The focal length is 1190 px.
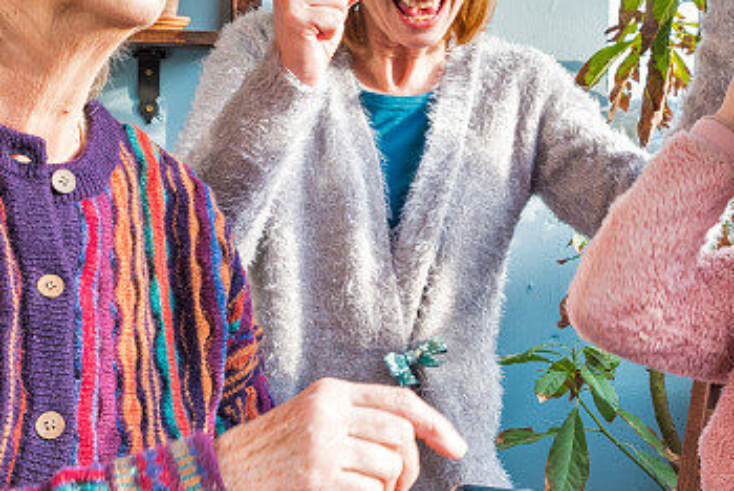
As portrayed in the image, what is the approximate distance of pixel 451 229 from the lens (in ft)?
5.51

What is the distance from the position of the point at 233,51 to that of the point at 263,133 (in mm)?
197

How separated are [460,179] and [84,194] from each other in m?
0.69

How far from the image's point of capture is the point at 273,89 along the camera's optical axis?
1547mm

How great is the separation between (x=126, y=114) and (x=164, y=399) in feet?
5.00

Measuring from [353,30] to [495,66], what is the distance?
0.22 m

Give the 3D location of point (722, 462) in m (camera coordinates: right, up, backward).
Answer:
(0.43, -0.26, -1.43)

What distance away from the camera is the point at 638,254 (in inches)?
57.2

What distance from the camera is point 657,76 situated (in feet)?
7.77

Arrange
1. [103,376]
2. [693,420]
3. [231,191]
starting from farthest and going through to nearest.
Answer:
[693,420] → [231,191] → [103,376]

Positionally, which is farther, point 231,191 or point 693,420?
point 693,420

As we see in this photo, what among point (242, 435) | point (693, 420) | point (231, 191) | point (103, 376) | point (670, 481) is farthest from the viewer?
point (670, 481)

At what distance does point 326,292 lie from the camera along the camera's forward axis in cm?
165

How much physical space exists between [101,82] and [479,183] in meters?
0.61

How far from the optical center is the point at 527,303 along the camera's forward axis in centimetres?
277

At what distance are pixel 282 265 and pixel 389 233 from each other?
16cm

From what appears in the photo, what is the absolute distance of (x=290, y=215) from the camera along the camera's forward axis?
1641mm

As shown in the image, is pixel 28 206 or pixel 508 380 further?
pixel 508 380

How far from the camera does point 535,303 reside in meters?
2.77

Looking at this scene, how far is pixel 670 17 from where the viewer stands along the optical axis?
7.64 feet

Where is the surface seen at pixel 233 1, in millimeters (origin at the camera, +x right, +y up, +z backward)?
(-285, 527, -2571)

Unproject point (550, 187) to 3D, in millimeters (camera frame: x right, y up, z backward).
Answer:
(275, 87, -1772)

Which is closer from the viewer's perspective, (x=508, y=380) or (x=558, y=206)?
(x=558, y=206)
